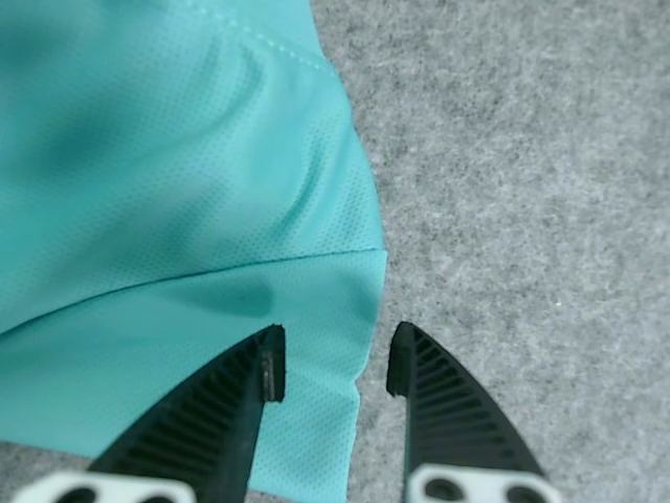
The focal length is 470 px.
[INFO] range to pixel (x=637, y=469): 143 mm
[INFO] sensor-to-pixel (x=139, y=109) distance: 125 mm
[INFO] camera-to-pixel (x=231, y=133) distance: 124 mm
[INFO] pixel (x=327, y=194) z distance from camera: 128 mm
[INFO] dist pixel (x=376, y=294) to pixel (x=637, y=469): 95 mm
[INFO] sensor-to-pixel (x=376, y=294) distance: 140 mm
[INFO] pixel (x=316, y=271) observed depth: 131 mm
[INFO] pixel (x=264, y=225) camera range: 128 mm
